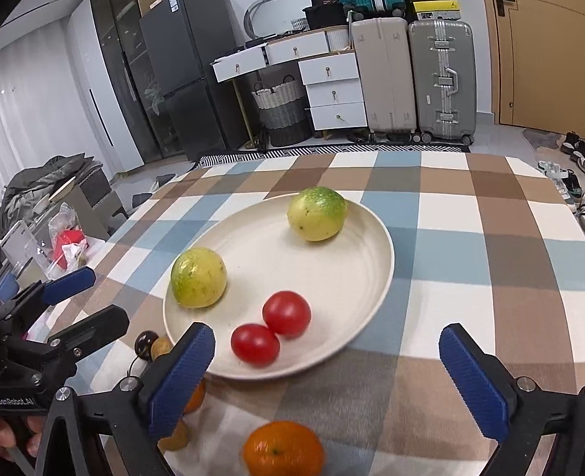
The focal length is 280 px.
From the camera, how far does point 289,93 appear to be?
6.316ft

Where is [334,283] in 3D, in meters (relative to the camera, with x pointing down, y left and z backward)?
(0.040, -0.037, -0.239)

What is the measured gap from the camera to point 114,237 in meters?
0.490

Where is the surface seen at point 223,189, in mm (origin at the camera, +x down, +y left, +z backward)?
(-86, 124, -477)

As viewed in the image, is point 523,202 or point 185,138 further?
point 185,138

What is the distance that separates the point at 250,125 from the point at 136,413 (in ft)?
8.177

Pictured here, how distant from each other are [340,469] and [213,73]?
2.480m

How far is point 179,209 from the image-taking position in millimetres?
474

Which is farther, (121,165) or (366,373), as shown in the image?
(121,165)

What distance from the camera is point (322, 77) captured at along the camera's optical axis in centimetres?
162.4

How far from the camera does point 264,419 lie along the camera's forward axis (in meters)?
0.163

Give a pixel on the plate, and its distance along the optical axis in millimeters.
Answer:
(371,253), 243 millimeters

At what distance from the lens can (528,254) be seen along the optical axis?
194 millimetres

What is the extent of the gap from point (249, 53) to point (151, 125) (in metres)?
1.592

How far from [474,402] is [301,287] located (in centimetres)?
18.9

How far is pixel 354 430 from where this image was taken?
141 millimetres

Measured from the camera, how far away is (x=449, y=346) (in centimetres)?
9.0

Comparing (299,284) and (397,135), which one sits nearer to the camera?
(299,284)
